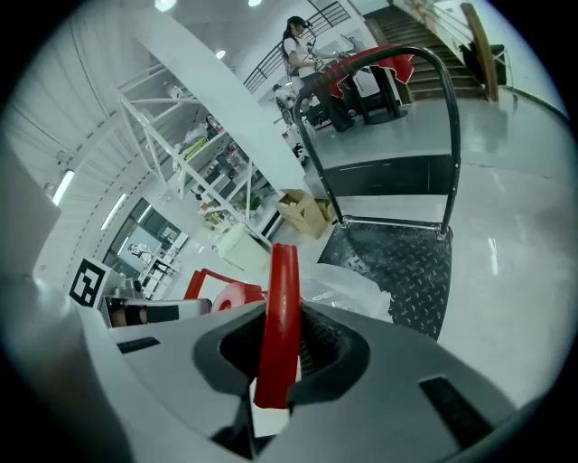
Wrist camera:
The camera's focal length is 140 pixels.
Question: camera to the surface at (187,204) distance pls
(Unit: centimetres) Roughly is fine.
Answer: 456 centimetres

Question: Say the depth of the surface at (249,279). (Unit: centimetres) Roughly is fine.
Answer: 123 centimetres

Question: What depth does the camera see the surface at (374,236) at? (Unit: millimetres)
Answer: 597 millimetres

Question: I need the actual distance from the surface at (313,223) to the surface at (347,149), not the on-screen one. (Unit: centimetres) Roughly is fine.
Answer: 85 centimetres

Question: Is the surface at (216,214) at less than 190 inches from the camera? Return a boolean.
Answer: true

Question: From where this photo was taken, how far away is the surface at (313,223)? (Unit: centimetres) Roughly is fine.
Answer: 98 centimetres

